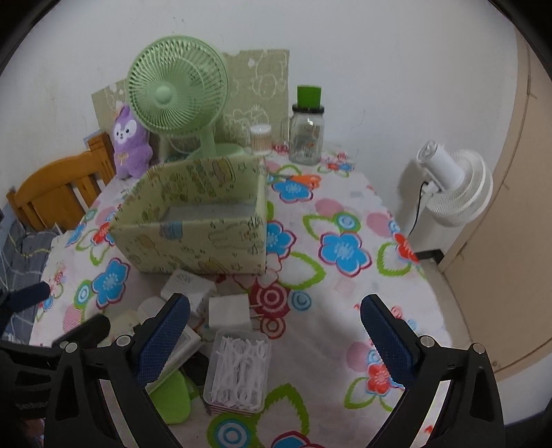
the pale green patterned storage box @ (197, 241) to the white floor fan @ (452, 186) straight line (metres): 0.694
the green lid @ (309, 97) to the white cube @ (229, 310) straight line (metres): 0.412
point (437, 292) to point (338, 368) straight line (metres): 1.237
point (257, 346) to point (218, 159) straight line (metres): 0.267
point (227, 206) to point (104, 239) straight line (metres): 0.267
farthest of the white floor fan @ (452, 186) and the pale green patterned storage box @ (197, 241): white floor fan
